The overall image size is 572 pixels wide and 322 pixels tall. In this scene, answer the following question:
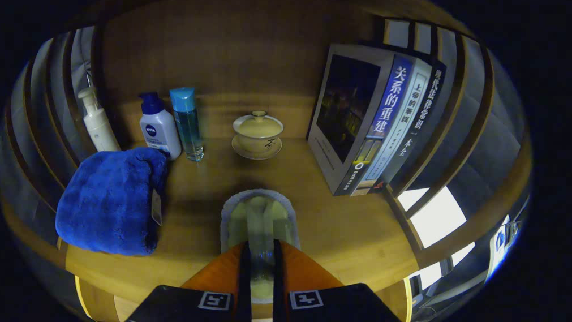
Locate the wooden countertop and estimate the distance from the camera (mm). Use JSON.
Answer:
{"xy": [338, 231], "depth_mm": 208}

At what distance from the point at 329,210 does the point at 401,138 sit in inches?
5.69

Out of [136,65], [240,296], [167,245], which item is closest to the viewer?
[240,296]

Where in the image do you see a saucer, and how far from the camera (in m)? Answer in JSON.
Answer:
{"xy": [258, 156], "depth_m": 0.303}

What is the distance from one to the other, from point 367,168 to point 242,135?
191mm

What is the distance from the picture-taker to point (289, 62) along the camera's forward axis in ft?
0.88

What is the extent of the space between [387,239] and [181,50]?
1.496ft

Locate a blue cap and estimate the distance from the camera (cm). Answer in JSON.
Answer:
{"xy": [152, 104], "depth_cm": 20.7}

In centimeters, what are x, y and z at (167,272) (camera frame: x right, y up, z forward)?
(-12.4, -14.1, 12.9)

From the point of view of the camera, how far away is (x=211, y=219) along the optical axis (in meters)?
0.20

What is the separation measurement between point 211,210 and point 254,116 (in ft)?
0.59

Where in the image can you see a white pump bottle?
(97, 121)

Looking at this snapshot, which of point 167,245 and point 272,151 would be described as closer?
point 167,245

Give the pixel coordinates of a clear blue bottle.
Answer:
(187, 124)

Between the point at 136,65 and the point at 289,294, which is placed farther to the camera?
the point at 136,65

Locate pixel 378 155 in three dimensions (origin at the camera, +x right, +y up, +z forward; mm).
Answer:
(116, 9, 207)

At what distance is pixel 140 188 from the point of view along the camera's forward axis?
0.16 metres

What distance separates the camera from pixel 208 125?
32.7cm

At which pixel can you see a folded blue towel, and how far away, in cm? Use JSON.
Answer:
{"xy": [114, 203], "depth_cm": 12.2}

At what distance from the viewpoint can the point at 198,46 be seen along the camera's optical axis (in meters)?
0.21

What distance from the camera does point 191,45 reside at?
20.8 centimetres

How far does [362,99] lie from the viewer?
0.18 metres

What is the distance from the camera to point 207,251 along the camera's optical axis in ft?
0.54
